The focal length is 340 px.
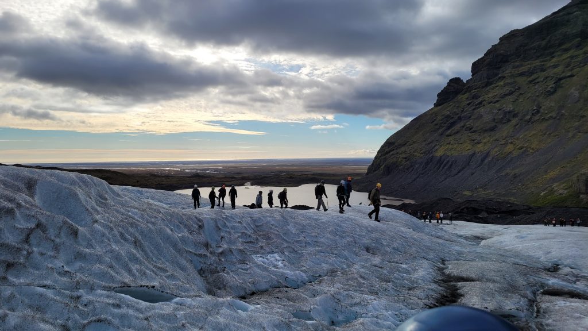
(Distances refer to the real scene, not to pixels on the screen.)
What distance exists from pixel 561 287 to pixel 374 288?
34.5 ft

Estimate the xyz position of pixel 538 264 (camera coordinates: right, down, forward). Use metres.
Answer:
(15.43, 6.26, 21.27)

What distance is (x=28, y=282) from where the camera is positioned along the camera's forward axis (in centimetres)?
685

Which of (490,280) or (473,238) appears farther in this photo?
(473,238)

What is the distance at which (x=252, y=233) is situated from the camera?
15.9 meters

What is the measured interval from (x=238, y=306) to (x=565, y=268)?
21786 millimetres

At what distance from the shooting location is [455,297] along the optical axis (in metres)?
14.0

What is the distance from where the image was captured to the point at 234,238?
48.1ft

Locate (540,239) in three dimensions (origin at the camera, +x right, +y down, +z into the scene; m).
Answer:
(19.91, 6.02, 27.25)

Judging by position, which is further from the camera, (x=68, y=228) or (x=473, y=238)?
(x=473, y=238)

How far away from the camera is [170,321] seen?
7.36 meters

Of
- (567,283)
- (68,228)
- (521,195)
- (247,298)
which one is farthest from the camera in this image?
(521,195)

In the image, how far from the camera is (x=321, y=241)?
683 inches

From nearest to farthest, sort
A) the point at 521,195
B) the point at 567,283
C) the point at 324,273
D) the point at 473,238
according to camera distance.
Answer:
the point at 324,273, the point at 567,283, the point at 473,238, the point at 521,195

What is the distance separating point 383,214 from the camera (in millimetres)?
29984

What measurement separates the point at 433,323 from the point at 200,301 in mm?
6038

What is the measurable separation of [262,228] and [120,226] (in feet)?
24.5

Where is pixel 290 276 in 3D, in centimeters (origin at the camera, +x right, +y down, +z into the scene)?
(-14, 431, 1305)

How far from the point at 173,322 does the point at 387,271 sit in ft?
35.9

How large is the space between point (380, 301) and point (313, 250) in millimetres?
4789

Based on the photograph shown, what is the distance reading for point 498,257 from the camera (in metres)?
22.3

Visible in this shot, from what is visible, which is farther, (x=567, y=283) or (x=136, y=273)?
(x=567, y=283)

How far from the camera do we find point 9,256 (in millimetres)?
7105
